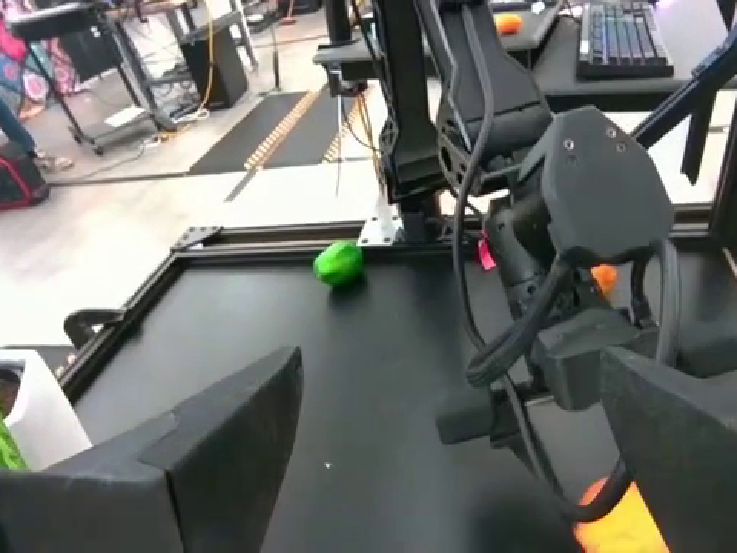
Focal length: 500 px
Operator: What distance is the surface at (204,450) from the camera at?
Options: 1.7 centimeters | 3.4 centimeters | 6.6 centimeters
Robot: 6.6 centimeters
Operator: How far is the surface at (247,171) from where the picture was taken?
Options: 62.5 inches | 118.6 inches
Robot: 118.6 inches
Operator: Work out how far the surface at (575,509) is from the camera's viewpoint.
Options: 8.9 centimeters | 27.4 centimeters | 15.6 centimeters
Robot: 27.4 centimeters
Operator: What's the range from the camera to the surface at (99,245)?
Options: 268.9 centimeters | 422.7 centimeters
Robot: 268.9 centimeters
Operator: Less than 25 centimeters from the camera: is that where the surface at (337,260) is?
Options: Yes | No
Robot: No
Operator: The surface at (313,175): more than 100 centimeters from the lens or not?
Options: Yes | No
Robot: Yes
